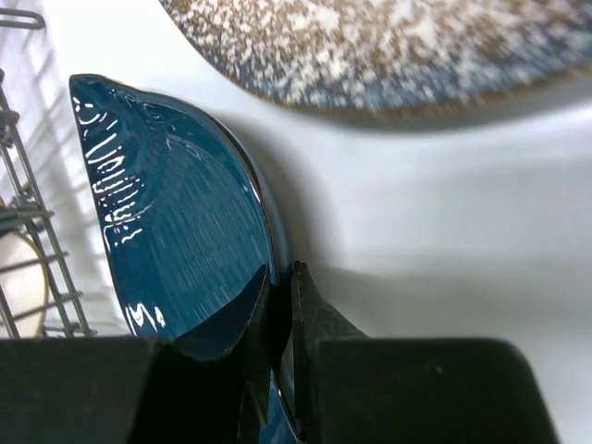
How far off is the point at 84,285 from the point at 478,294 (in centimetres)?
34.8

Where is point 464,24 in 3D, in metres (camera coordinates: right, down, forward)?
(0.042, -0.050, 0.091)

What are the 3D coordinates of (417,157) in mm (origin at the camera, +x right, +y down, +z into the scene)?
(39, -22, 118)

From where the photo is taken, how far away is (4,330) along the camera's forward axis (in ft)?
0.81

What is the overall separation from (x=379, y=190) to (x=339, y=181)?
0.02 m

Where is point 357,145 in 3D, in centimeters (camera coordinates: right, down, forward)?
(2.1, -2.8, 13.1)

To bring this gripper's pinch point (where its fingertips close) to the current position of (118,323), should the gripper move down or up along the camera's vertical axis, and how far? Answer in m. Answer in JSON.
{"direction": "down", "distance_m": 0.066}

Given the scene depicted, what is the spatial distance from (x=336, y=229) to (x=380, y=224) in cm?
2.0

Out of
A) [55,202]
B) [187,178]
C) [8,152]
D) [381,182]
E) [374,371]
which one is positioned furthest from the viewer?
[55,202]

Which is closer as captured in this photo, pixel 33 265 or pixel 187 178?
pixel 187 178

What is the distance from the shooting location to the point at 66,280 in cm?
26.6

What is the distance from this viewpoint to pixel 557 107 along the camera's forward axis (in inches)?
3.64

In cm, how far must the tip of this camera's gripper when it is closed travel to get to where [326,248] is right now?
1.9

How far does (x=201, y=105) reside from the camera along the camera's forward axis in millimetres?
180

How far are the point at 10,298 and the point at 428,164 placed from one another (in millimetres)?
294

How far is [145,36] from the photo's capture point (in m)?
0.20

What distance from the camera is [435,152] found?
4.50 inches

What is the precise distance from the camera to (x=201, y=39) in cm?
14.2

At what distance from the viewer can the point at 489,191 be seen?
0.351 feet

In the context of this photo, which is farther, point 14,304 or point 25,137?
point 25,137

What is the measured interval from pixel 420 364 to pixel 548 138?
91 millimetres

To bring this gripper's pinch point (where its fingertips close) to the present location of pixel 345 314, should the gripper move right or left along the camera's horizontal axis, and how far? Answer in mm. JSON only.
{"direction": "right", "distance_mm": 25}

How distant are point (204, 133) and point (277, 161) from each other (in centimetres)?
3.4

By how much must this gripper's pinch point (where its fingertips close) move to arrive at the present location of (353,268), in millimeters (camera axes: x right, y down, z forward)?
(27, -2, -4)

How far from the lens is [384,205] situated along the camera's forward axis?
13.0 centimetres

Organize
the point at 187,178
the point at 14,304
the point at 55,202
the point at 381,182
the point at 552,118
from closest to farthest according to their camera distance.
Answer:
1. the point at 552,118
2. the point at 381,182
3. the point at 187,178
4. the point at 14,304
5. the point at 55,202

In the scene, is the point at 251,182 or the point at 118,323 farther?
the point at 118,323
